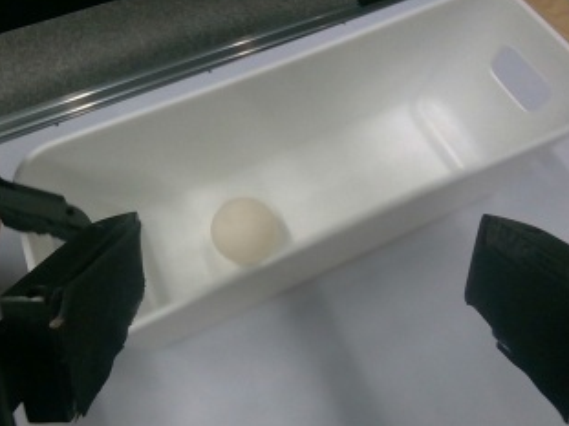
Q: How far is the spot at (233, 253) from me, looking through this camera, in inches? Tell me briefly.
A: I'd say 10.3 inches.
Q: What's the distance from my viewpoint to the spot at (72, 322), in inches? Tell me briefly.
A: The spot at (72, 322) sits about 2.4 inches away.
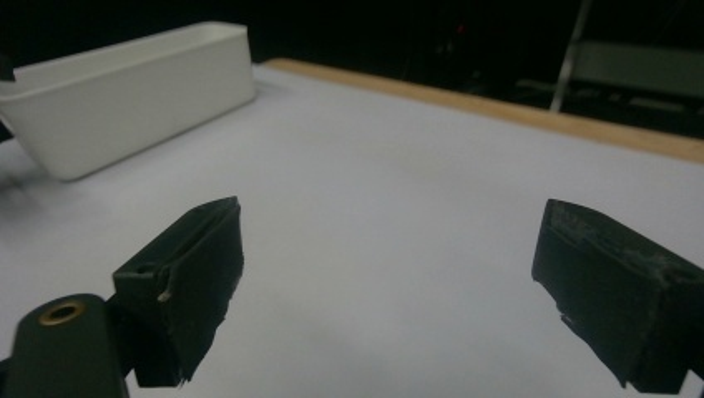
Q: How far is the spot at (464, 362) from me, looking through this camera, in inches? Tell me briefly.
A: I'd say 8.1 inches.
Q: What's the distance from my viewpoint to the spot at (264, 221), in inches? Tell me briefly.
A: The spot at (264, 221) sits about 12.3 inches away.
